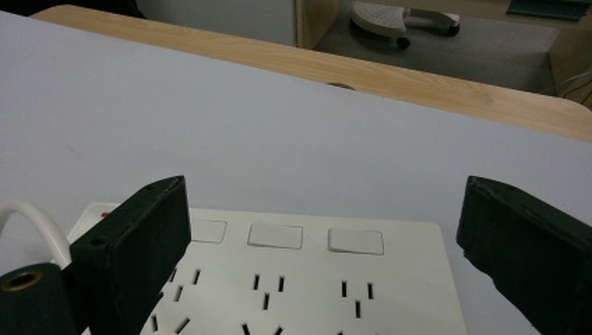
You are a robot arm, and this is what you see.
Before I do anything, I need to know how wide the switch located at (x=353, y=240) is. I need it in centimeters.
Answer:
It's about 1.3 cm across.
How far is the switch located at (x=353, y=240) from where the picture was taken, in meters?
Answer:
0.165 m, roughly.
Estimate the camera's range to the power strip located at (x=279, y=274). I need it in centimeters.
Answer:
Approximately 15.5 cm.
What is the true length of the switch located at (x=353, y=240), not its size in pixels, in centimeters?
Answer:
My estimate is 3.0 cm.
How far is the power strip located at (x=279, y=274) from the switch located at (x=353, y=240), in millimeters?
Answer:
~43 mm
